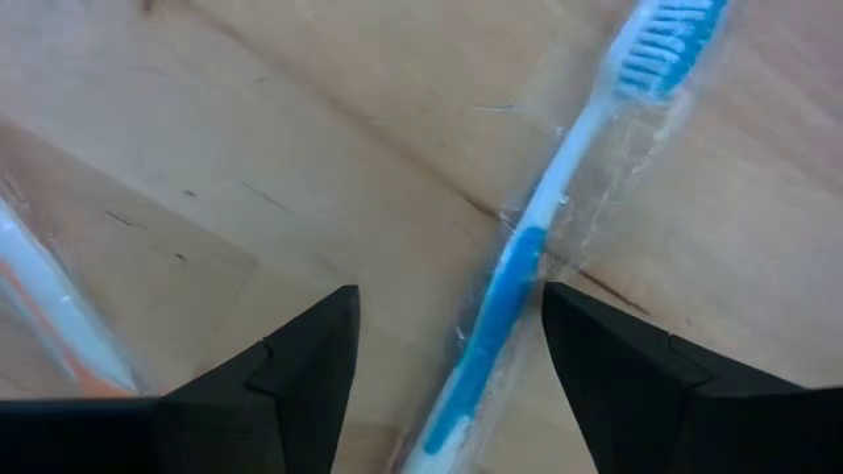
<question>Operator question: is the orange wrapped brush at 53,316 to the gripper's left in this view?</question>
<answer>Yes.</answer>
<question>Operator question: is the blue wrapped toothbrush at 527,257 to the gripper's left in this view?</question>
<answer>No.</answer>
